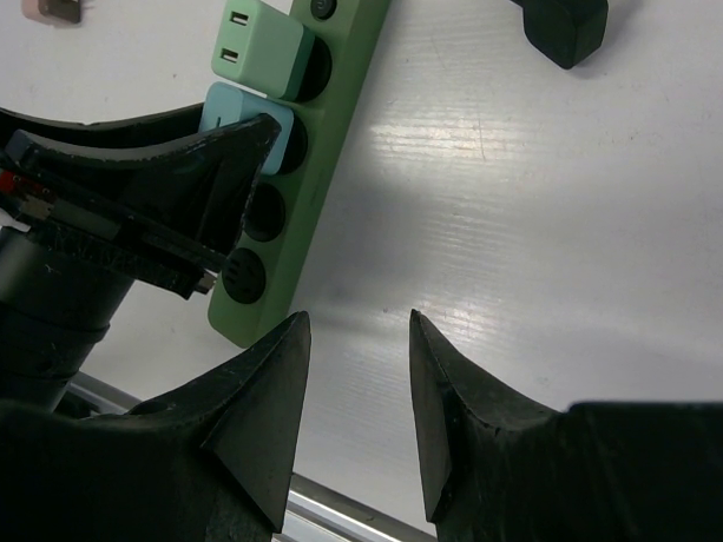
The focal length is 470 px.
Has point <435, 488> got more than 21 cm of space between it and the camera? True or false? False
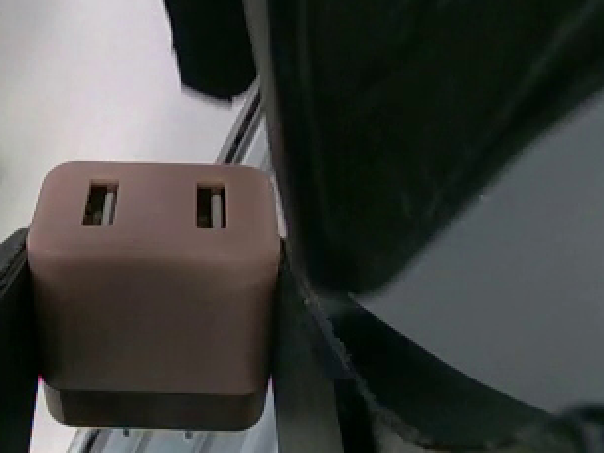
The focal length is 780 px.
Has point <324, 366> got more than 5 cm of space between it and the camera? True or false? True
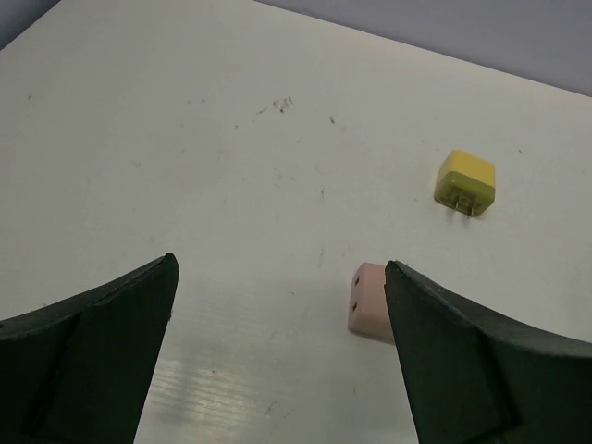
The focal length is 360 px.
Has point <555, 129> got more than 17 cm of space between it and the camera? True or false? True
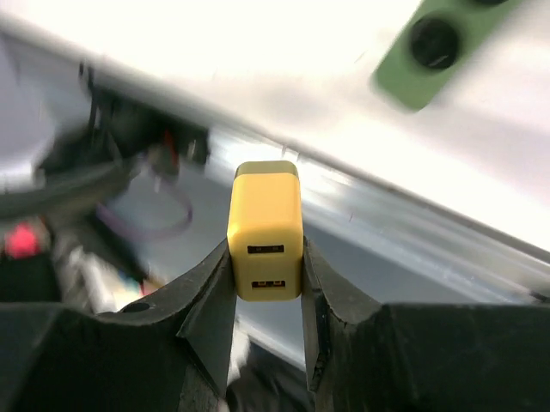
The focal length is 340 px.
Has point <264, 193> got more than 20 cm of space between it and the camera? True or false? False
